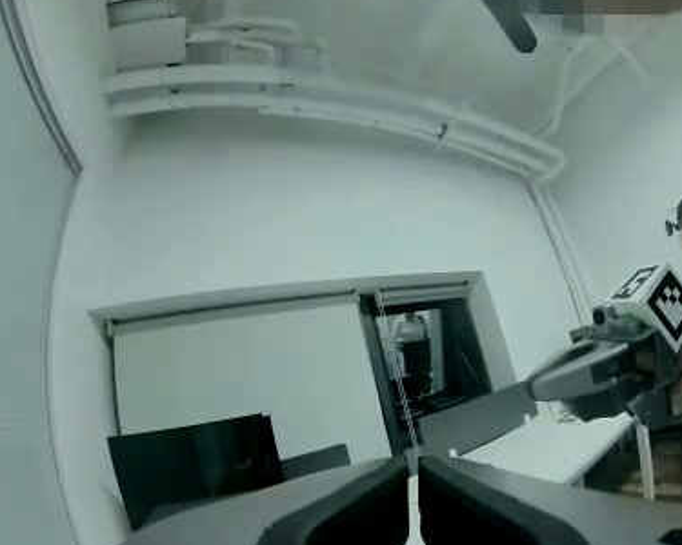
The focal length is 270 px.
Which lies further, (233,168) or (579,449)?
(233,168)

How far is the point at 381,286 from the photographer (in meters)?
1.608

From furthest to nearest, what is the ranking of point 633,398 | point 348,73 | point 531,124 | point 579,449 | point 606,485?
point 531,124, point 348,73, point 606,485, point 579,449, point 633,398

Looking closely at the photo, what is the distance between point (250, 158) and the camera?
1705 mm

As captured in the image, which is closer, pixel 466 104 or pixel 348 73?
pixel 466 104

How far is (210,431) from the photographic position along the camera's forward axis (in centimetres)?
85.2

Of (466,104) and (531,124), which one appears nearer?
(466,104)

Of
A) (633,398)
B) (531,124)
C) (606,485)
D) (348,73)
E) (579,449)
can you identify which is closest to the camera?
(633,398)

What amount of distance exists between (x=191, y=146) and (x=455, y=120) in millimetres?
1730

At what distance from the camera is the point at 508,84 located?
209.5 centimetres

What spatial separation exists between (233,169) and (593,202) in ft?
9.557

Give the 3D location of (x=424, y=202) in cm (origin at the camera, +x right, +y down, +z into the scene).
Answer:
(56.3, -50.5, 185.9)

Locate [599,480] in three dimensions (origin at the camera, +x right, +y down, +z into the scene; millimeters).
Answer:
(1787, 1468, 1020)

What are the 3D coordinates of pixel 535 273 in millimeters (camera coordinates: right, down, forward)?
(1532, -45, 1836)

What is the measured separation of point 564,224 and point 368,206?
6.695 feet

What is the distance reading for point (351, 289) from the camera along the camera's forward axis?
5.146 feet

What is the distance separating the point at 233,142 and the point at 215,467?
5.787 ft

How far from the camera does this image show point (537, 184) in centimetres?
227.7

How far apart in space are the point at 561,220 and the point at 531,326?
1370 millimetres

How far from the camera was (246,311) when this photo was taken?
1.413 meters

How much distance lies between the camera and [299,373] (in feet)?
4.297

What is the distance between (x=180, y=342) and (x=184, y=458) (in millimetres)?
602

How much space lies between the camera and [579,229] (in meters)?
2.013
